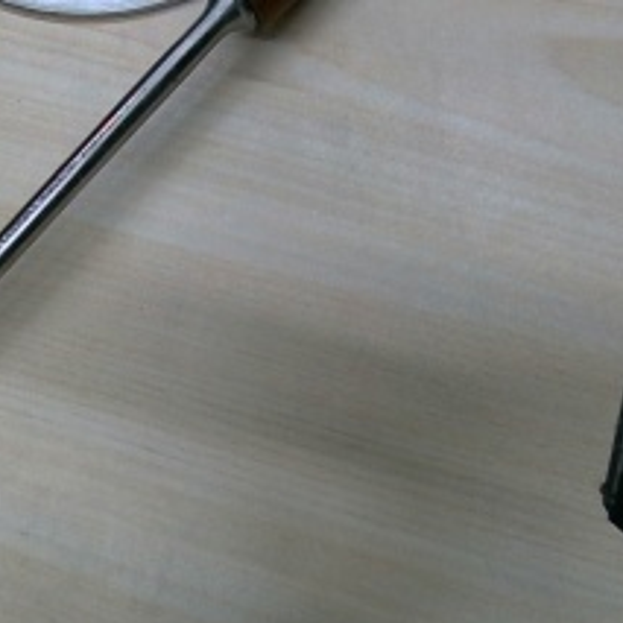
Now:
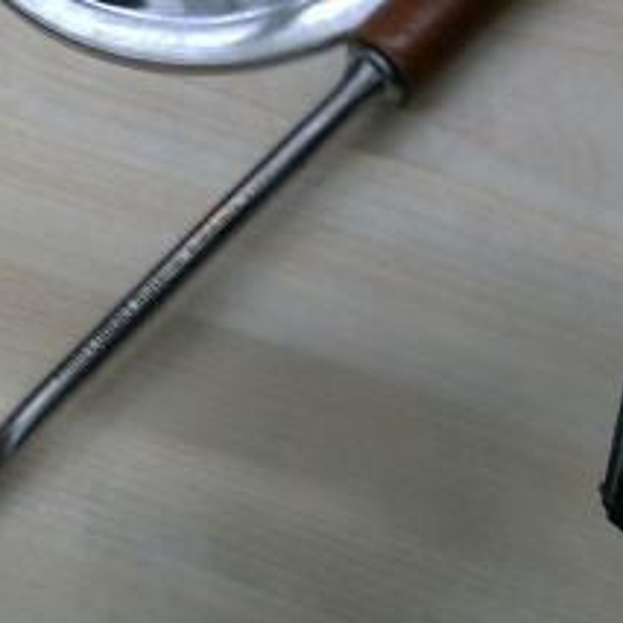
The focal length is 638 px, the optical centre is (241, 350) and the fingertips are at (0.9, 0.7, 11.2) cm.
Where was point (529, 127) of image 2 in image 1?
[376, 48]
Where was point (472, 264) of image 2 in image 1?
[332, 165]
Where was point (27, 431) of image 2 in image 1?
out of view
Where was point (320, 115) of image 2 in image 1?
[187, 40]
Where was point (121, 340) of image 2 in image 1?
[30, 235]
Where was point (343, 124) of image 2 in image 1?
[208, 47]
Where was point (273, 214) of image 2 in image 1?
[165, 135]
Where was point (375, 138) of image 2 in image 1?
[249, 66]
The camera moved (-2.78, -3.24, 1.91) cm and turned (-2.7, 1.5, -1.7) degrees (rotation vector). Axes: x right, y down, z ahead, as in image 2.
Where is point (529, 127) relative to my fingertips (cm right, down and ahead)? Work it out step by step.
In image 1: (376, 48)
Lens distortion: small
Corrected for the turn = (376, 48) rotated by (2.7, -1.5, 1.7) degrees = (371, 16)
Disparity in x = 371 − 529 = -158 px
Pixels from centre = 371 − 241 = 130 px
Depth = (focal length × move right − pixels from centre × move ahead) ÷ disparity = (638 × (-2.78) − 130 × 1.91) ÷ (-158) = (-1773.64 − 248.3) ÷ (-158) = -2021.94 ÷ (-158) = 12.8 cm
Right of the camera = (x − centre x) × depth ÷ focal length = (529 − 241) × 12.8 ÷ 638 = 5.8 cm
Down from the camera = (y − centre y) × depth ÷ focal length = (127 − 350) × 12.8 ÷ 638 = -4.5 cm
From the fingertips = (right, down, depth) − fingertips = (5.8, -4.5, 12.8) − (0.9, 0.7, 11.2) = (4.9, -5.2, 1.6) cm
Between the fingers? no
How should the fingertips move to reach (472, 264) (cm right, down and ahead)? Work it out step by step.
In image 1: (332, 165)
Lens distortion: small
Corrected for the turn = (332, 165) rotated by (2.7, -1.5, 1.7) degrees = (322, 135)
Disparity in x = 322 − 472 = -150 px
Pixels from centre = 322 − 241 = 81 px
Depth = (focal length × move right − pixels from centre × move ahead) ÷ disparity = (638 × (-2.78) − 81 × 1.91) ÷ (-150) = (-1773.64 − 154.71) ÷ (-150) = -1928.35 ÷ (-150) = 12.9 cm
Right of the camera = (x − centre x) × depth ÷ focal length = (472 − 241) × 12.9 ÷ 638 = 4.7 cm
Down from the camera = (y − centre y) × depth ÷ focal length = (264 − 350) × 12.9 ÷ 638 = -1.7 cm
From the fingertips = (right, down, depth) − fingertips = (4.7, -1.7, 12.9) − (0.9, 0.7, 11.2) = (3.8, -2.4, 1.7) cm
Between the fingers? no
